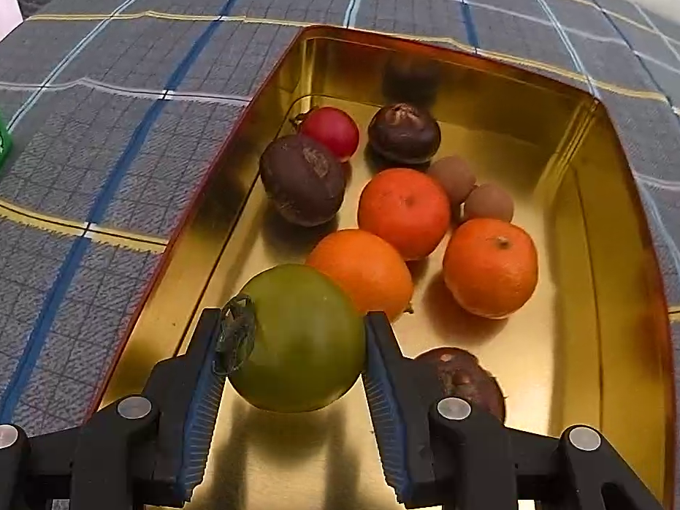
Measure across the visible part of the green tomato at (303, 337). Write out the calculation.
Real size ≈ 2.9 cm
Edge pixels: (252, 339), (365, 336)
Apparent size = √((365 - 252)² + (339 - 336)²) = 113 px
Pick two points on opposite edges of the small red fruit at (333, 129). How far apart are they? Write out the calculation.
Real size ≈ 2.9 cm
Edge pixels: (308, 112), (357, 146)
Apparent size = √((357 - 308)² + (146 - 112)²) = 60 px
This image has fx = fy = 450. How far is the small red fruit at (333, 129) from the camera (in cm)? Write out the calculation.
Depth = focal length × real size / apparent size = 450 × 2.9 / 60 = 21.8 cm
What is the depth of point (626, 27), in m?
0.406
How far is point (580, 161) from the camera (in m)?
0.220
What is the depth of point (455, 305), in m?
0.179
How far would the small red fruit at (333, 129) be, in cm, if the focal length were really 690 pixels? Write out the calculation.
Depth = focal length × real size / apparent size = 690 × 2.9 / 60 = 33.4 cm
